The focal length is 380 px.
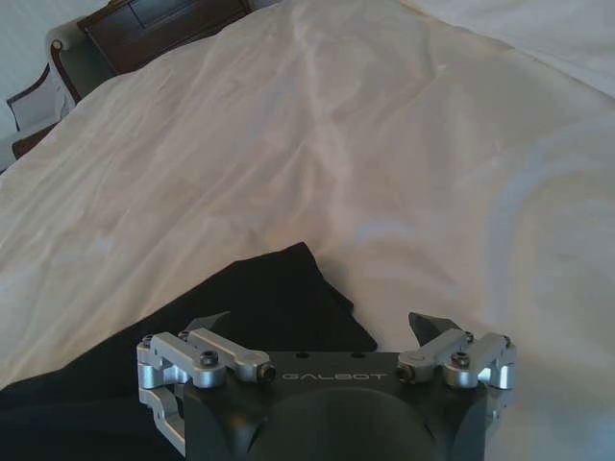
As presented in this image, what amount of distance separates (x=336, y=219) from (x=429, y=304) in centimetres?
12.5

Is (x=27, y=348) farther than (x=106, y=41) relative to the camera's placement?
No

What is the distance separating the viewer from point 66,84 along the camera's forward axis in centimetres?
257.7

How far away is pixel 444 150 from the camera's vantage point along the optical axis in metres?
0.342

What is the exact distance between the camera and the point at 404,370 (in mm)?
118

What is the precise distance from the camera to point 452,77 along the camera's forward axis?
1.406 feet

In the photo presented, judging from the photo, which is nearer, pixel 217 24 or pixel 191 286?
pixel 191 286

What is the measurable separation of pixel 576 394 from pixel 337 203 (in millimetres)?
231

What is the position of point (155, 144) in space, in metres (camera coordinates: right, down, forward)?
(-0.262, -0.159, 0.667)

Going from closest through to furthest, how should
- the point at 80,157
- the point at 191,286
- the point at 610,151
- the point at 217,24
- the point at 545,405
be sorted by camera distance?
the point at 545,405
the point at 610,151
the point at 191,286
the point at 80,157
the point at 217,24

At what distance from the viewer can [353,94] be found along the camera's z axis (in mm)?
502

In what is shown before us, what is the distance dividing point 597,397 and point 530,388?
28mm

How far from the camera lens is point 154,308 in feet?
1.165

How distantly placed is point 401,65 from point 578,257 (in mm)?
385

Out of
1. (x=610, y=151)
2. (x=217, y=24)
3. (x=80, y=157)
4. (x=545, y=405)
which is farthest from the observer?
(x=217, y=24)

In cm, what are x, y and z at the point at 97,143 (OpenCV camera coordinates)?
(-45.9, -20.3, 83.9)

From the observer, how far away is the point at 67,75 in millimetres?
2551

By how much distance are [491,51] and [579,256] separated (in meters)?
0.334

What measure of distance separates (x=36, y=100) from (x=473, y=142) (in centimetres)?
382.9

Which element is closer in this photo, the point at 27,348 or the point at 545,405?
the point at 545,405

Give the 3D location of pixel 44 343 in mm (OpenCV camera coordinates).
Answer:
(-265, 112, 384)

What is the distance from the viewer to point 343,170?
39.1cm

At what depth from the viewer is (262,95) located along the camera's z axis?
64.4 cm
